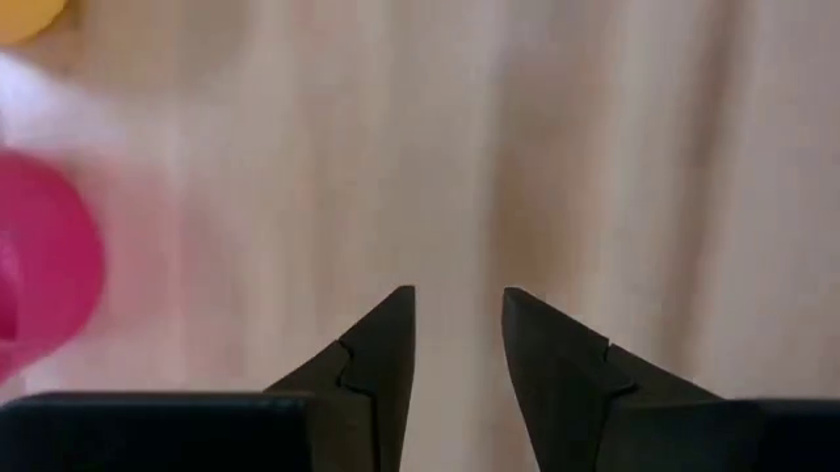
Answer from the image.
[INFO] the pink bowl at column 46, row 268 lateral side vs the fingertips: left
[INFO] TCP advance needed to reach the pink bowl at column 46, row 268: 7 cm
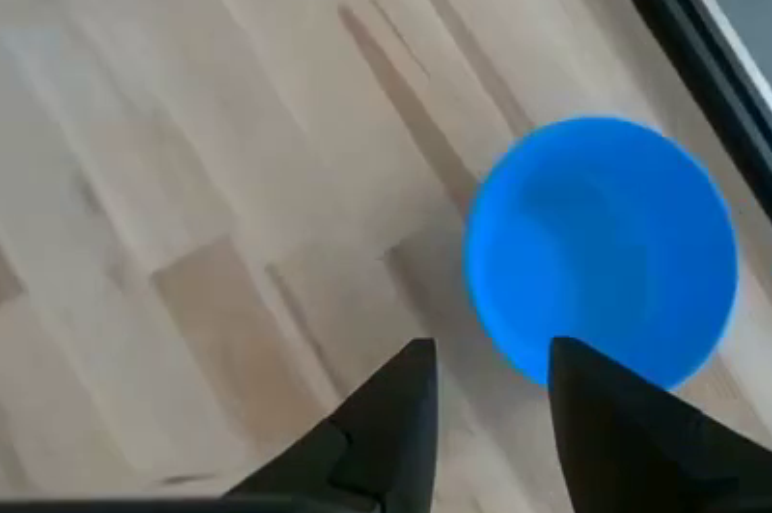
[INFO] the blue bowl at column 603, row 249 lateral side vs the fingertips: right
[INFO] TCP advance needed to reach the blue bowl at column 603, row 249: 20 cm
